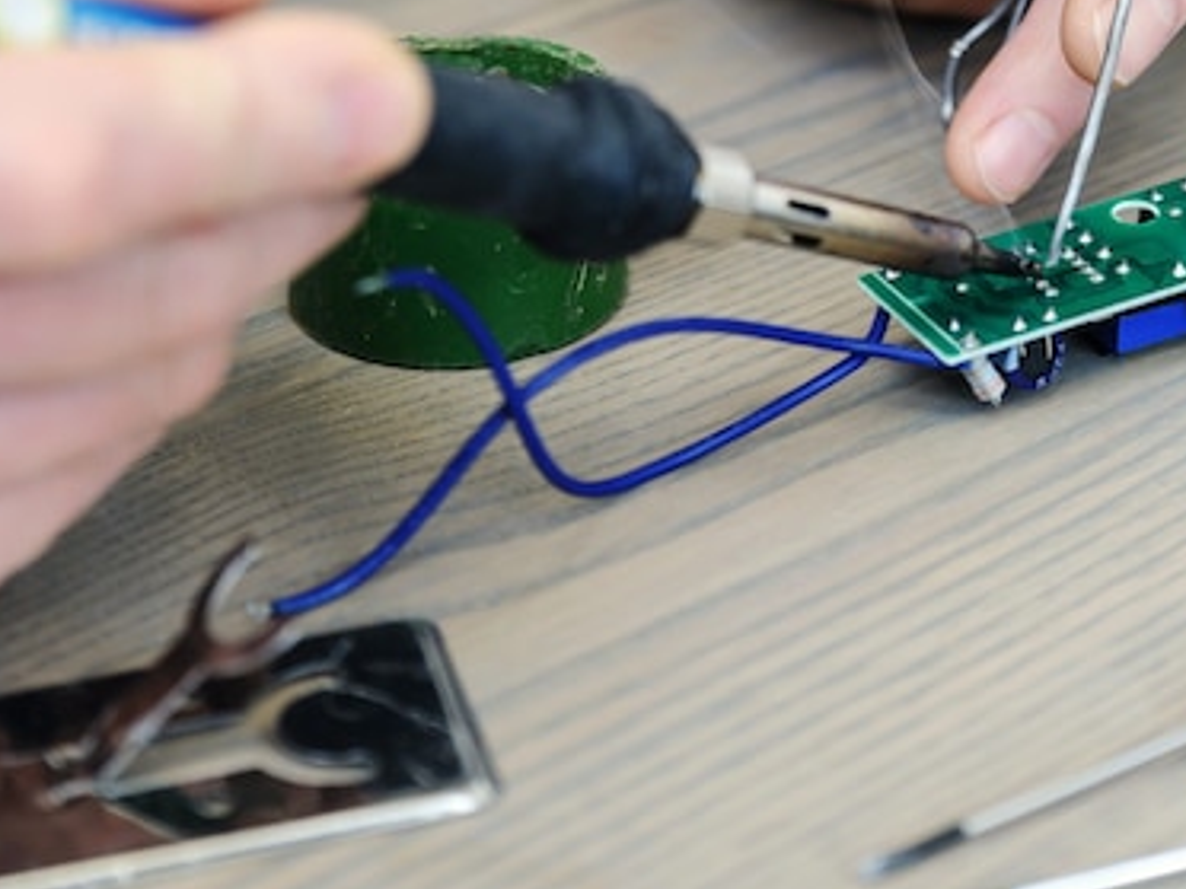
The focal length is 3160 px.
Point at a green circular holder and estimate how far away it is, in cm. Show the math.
Pixel: (457, 256)
Edge pixels: (384, 361), (591, 58)
Apparent size = √((591 - 384)² + (361 - 58)²) = 367 px
Real size ≈ 5.6 cm
Depth = focal length × real size / apparent size = 3160 × 5.6 / 367 = 48.2 cm
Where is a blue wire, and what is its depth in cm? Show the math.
Pixel: (569, 364)
Edge pixels: (269, 607), (887, 320)
Apparent size = √((887 - 269)² + (607 - 320)²) = 681 px
Real size ≈ 9.6 cm
Depth = focal length × real size / apparent size = 3160 × 9.6 / 681 = 44.5 cm
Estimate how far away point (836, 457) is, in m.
0.472
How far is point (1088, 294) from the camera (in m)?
0.480
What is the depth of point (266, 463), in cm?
46.8
